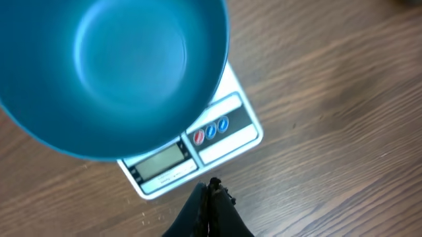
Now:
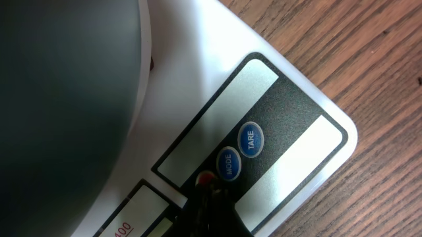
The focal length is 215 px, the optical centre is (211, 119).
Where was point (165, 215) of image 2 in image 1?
[176, 143]
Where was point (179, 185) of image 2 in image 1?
[187, 133]
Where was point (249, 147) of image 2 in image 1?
[221, 127]
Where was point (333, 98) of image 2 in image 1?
[261, 120]
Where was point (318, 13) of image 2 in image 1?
[267, 84]
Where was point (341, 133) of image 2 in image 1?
[256, 134]
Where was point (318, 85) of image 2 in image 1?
[257, 113]
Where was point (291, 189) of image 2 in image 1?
[231, 149]
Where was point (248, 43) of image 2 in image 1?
[235, 87]
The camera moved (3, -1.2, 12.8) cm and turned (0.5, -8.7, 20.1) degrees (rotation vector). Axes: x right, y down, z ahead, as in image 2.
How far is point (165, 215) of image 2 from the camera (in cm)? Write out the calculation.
In image 1: (176, 143)
Lens distortion: small
Corrected for the turn = (176, 143) rotated by (-0.5, 8.7, -20.1) degrees = (219, 149)
Parallax in y = 149 − 215 = -66 px
Pixels from centre = 149 − 119 = 30 px
Depth = (focal length × move down − pixels from centre × move ahead) ÷ parallax = (215 × (-1.2) − 30 × 12.8) ÷ (-66) = (-258 − 384) ÷ (-66) = -642 ÷ (-66) = 9.7 cm
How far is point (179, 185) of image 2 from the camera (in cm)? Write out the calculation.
In image 1: (187, 133)
Lens distortion: small
Corrected for the turn = (187, 133) rotated by (-0.5, 8.7, -20.1) degrees = (226, 137)
Parallax in y = 137 − 185 = -48 px
Pixels from centre = 137 − 119 = 18 px
Depth = (focal length × move down − pixels from centre × move ahead) ÷ parallax = (215 × (-1.2) − 18 × 12.8) ÷ (-48) = (-258 − 230.4) ÷ (-48) = -488.4 ÷ (-48) = 10.2 cm
